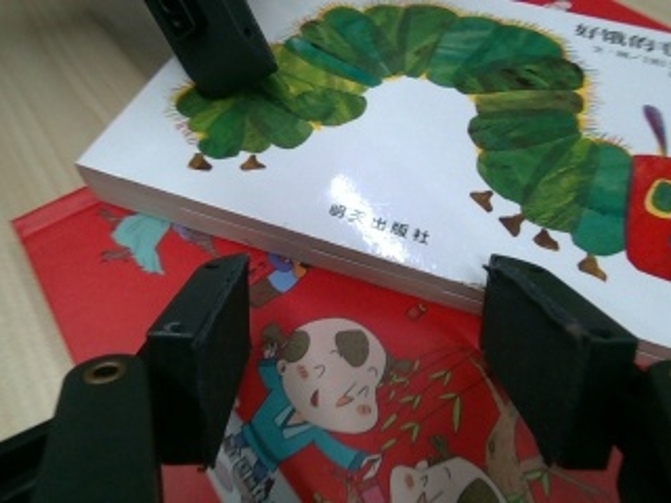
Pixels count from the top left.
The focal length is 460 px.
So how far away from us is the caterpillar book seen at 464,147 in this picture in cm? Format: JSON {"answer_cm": 12.8}
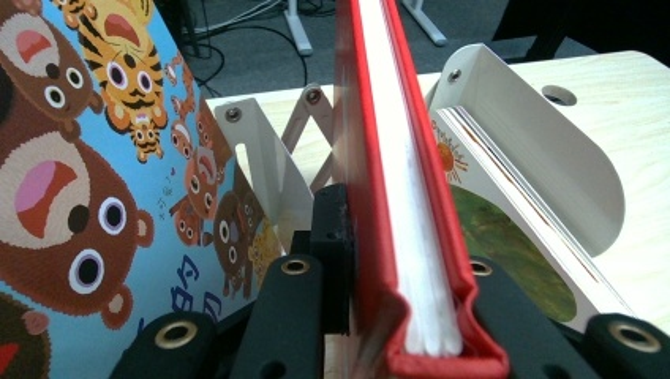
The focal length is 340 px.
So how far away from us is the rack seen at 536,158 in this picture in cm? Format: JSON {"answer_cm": 20.1}
